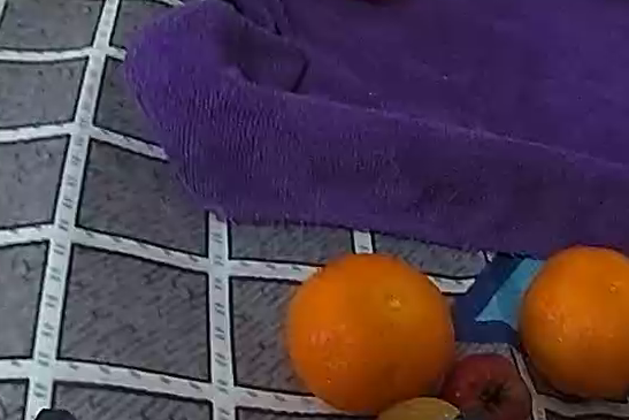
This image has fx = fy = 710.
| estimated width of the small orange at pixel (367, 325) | 39mm |
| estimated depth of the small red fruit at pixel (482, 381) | 160mm |
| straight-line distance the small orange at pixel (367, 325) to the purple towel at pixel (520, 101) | 151mm |
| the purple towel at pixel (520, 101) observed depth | 262mm |
